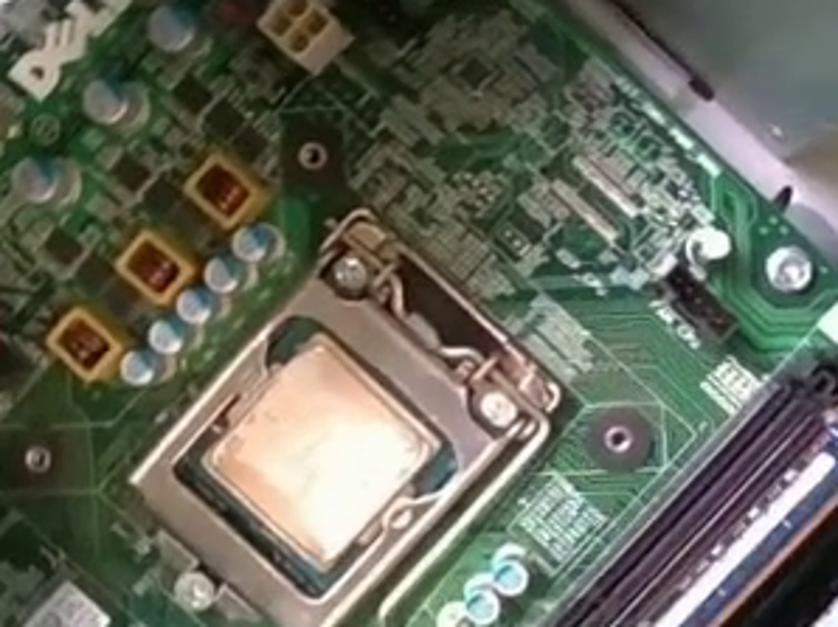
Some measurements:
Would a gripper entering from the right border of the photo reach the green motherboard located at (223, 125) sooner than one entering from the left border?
no
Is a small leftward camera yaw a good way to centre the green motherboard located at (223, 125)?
yes
